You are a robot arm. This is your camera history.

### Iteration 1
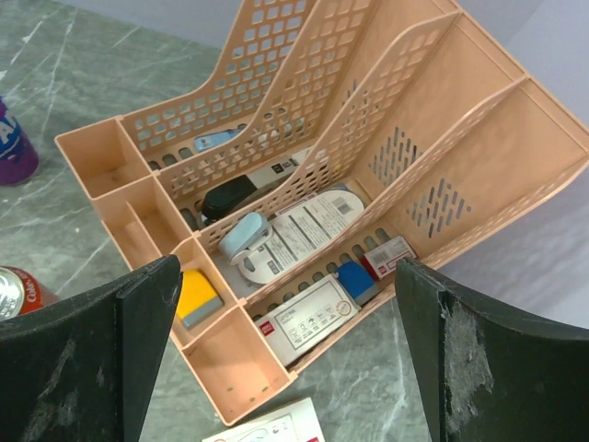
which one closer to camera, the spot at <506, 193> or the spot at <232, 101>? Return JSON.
{"value": "spot at <506, 193>"}

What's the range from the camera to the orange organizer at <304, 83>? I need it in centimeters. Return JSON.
{"value_cm": 40.5}

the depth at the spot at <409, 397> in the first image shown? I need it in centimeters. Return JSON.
{"value_cm": 42.4}


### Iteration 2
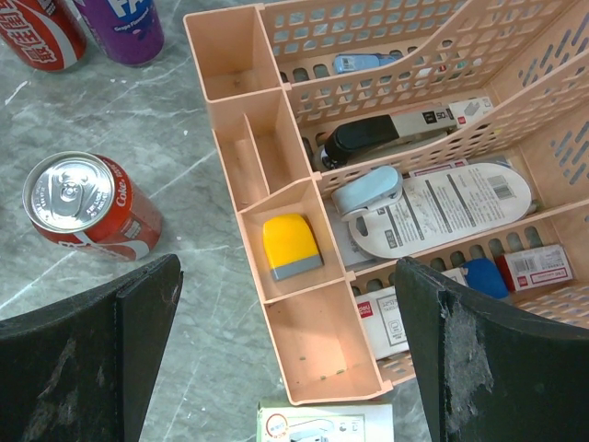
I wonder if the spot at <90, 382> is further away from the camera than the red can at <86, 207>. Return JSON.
{"value": false}

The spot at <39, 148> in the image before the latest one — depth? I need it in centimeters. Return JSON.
{"value_cm": 44.0}

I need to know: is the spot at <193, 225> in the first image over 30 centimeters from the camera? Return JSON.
{"value": true}


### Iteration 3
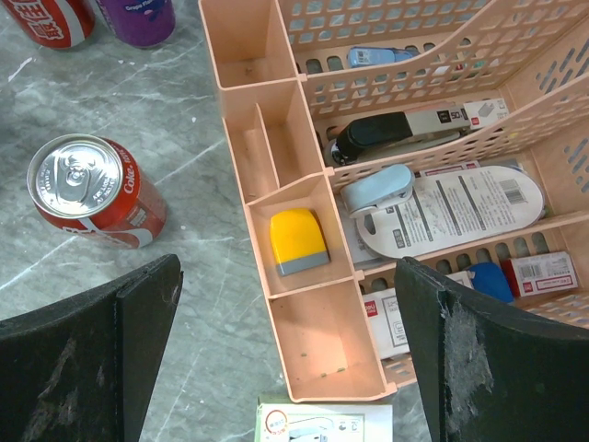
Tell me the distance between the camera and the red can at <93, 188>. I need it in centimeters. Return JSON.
{"value_cm": 21.8}


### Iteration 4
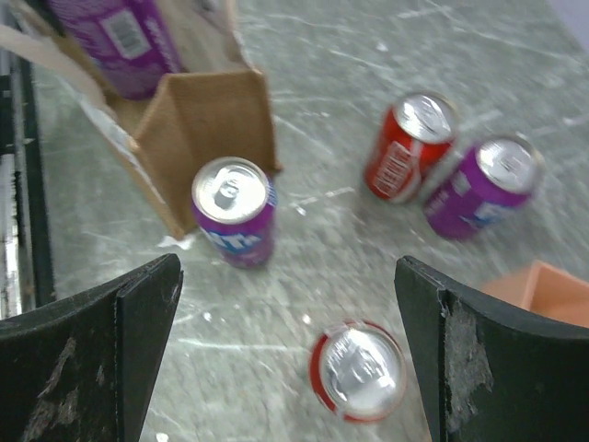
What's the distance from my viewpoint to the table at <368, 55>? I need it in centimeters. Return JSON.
{"value_cm": 47.1}

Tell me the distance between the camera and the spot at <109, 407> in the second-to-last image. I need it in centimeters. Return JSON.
{"value_cm": 9.2}

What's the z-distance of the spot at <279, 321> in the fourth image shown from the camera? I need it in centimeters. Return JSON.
{"value_cm": 34.6}

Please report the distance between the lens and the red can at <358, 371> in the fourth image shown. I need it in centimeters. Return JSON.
{"value_cm": 22.6}

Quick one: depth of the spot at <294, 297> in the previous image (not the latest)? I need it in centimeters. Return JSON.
{"value_cm": 33.4}

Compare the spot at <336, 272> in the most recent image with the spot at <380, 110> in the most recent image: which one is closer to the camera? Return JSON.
{"value": "spot at <336, 272> in the most recent image"}

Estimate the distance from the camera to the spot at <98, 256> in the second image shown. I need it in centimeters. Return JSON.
{"value_cm": 32.7}

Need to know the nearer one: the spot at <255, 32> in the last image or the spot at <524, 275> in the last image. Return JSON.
{"value": "spot at <524, 275> in the last image"}

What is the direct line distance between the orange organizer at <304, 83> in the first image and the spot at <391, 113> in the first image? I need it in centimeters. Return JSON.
{"value_cm": 10.6}

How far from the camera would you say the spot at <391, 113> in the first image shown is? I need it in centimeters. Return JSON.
{"value_cm": 41.7}

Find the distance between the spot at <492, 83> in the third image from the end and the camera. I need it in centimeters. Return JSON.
{"value_cm": 40.4}

